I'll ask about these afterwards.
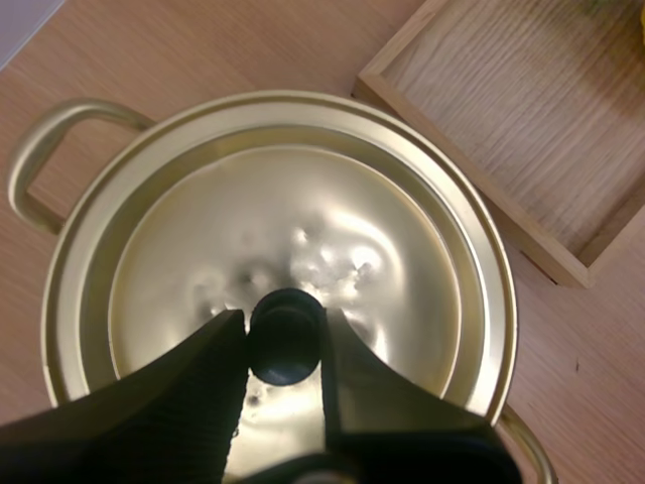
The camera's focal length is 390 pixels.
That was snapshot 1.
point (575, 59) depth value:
21 cm
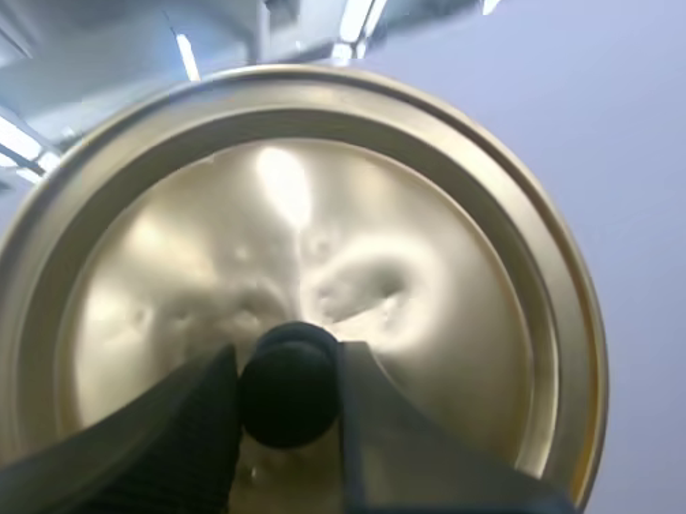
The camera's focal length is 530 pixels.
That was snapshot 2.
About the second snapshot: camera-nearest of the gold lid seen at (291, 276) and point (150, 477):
Point (150, 477)
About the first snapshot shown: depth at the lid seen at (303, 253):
15 cm
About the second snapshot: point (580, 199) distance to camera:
35 cm
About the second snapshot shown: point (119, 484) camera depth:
7 cm
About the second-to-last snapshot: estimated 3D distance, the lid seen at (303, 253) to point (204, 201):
4 cm
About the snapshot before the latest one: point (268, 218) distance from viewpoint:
15 cm
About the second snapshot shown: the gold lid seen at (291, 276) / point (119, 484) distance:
8 cm
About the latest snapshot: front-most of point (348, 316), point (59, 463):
Point (59, 463)
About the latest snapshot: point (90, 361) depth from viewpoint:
15 cm
